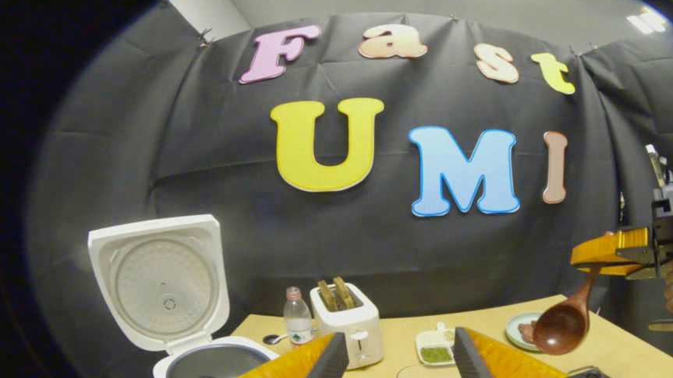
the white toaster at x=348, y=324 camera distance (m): 0.458
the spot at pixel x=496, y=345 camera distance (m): 0.082
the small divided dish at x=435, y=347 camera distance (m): 0.485
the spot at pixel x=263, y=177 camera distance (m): 0.774
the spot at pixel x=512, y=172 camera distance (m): 0.677
